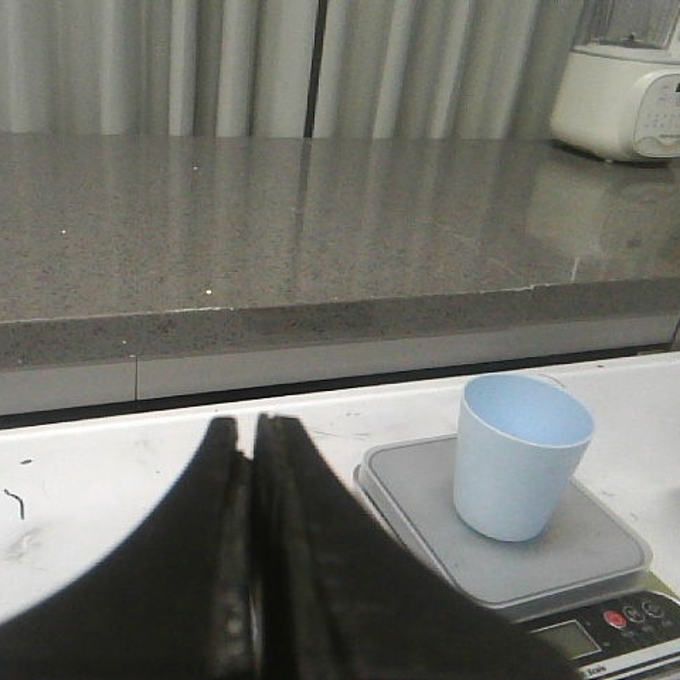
What size is the cup near (536, 418) along its longest edge? 100 mm
How far is the scale near (577, 584) located from the cup near (536, 418)? 96 mm
The scale near (577, 584) and the white blender-like appliance near (633, 98): which of them is farther from the lens? the white blender-like appliance
